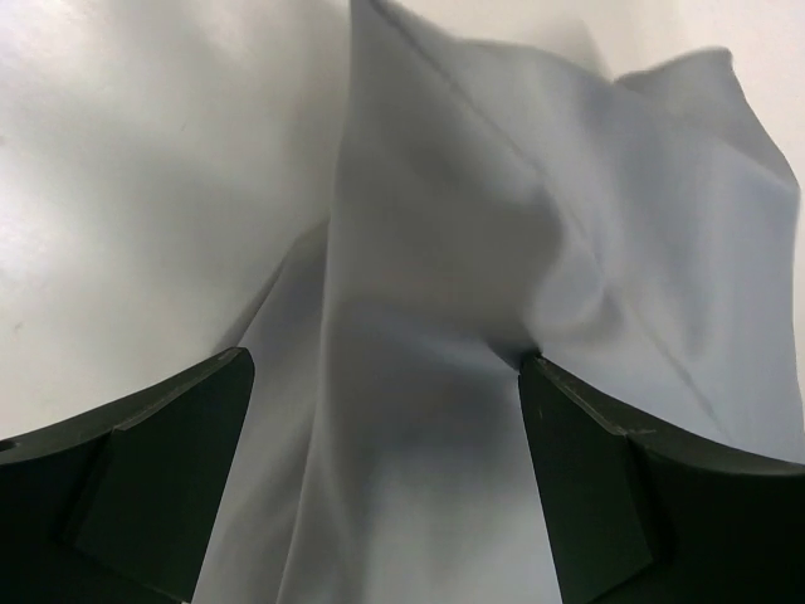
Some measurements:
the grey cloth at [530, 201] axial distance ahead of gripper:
51 mm.
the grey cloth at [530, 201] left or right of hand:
Right.
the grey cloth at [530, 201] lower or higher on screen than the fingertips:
Higher.
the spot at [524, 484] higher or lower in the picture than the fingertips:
Lower.
